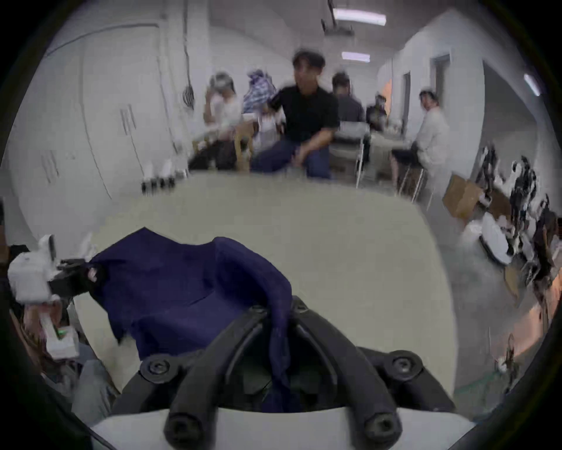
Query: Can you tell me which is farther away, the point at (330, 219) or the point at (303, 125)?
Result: the point at (303, 125)
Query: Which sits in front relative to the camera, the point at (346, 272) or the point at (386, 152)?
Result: the point at (346, 272)
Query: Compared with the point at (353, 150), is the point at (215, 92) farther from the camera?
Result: no
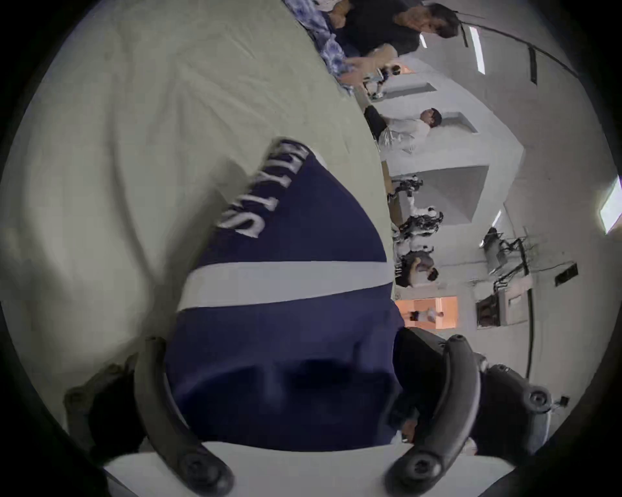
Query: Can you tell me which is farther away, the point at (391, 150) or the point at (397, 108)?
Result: the point at (397, 108)
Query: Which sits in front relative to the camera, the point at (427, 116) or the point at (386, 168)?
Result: the point at (427, 116)
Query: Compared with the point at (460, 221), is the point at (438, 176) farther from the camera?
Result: yes
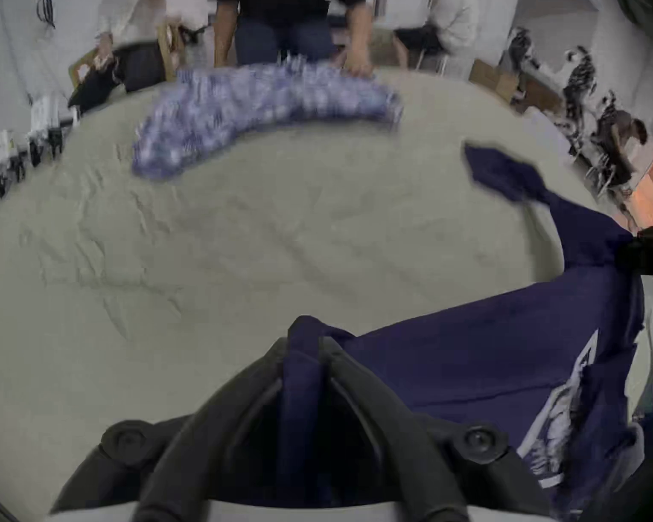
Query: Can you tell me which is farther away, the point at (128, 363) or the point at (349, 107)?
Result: the point at (349, 107)
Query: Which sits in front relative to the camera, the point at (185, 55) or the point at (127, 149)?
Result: the point at (127, 149)
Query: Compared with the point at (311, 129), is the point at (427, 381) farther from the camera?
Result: no
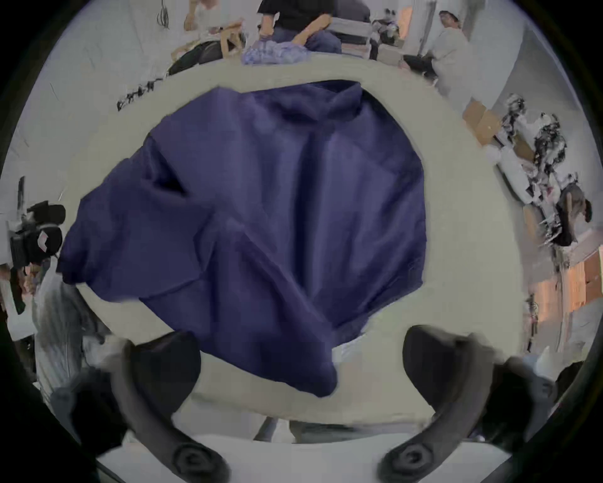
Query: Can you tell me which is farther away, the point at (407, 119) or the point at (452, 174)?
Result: the point at (407, 119)
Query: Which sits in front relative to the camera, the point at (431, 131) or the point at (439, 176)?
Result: the point at (439, 176)
